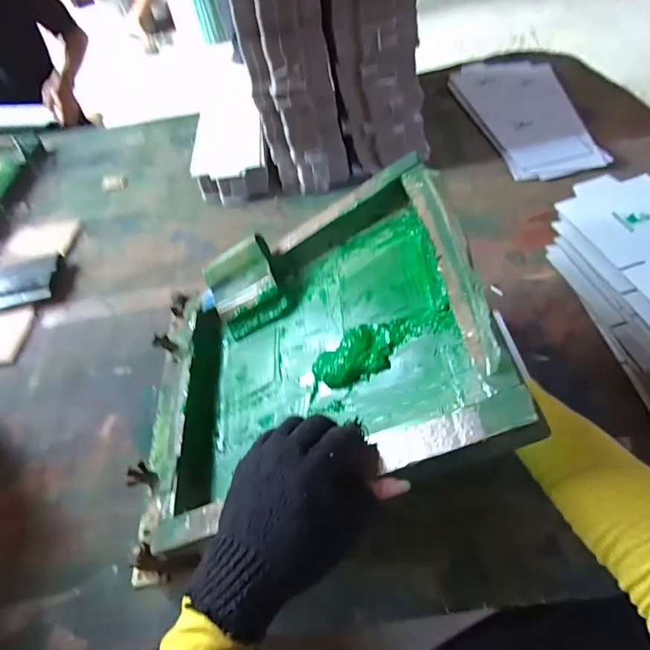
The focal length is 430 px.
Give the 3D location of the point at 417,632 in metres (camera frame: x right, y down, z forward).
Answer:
(0.170, 0.564, 0.781)

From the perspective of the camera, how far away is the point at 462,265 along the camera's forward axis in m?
0.38

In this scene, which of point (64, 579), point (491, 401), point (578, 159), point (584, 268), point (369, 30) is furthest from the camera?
point (578, 159)

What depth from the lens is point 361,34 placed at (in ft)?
2.29

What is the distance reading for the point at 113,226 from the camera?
90.7 centimetres

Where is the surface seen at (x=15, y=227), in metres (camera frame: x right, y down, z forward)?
(-0.682, -0.214, 0.936)

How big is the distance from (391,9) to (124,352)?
2.335ft

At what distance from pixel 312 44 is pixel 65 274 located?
2.012 ft

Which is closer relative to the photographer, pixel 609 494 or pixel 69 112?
pixel 609 494

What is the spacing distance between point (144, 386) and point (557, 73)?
45.18 inches

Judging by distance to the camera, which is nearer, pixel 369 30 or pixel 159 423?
pixel 159 423

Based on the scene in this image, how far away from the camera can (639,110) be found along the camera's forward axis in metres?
0.88

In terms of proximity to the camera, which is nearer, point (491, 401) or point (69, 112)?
point (491, 401)

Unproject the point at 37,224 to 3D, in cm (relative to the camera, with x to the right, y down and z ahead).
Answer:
(-63.7, -22.3, 94.2)

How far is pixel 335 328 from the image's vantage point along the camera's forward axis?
1.616 feet

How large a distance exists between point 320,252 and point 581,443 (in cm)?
36.6

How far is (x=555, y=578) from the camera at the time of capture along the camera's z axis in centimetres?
43.4

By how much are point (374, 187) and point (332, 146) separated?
14.84 inches

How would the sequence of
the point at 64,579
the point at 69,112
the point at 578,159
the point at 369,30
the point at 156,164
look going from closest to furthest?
the point at 64,579 < the point at 369,30 < the point at 578,159 < the point at 156,164 < the point at 69,112

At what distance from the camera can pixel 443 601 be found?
0.43 metres

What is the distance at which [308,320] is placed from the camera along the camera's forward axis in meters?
0.53

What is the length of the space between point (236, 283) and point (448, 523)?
38.7 cm

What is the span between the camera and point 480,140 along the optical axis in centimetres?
92.5
